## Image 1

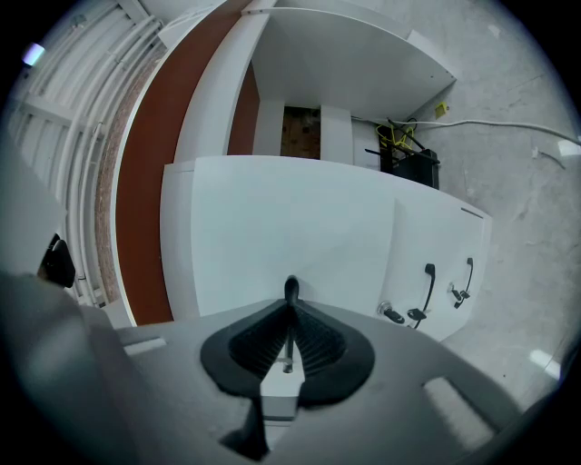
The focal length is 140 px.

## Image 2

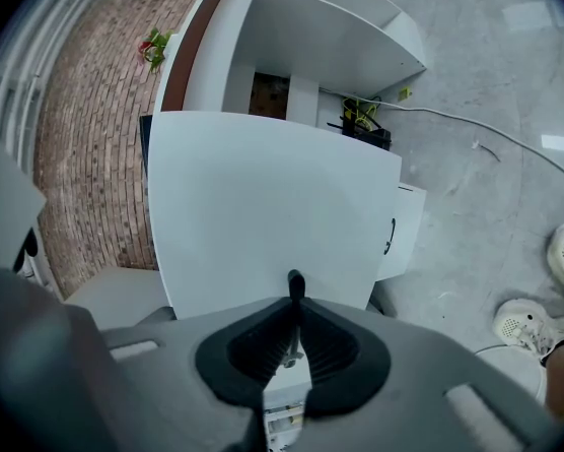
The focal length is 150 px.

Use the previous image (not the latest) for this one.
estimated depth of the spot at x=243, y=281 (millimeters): 119
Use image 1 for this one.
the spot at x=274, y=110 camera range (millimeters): 572
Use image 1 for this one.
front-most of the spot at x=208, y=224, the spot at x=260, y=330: spot at x=260, y=330
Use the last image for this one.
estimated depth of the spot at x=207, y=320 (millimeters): 72
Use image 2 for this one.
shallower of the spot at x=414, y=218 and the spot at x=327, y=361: spot at x=327, y=361
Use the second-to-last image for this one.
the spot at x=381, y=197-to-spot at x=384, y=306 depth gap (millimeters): 27
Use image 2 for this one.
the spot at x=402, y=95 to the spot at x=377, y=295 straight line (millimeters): 1006
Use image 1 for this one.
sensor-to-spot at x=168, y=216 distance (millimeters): 147
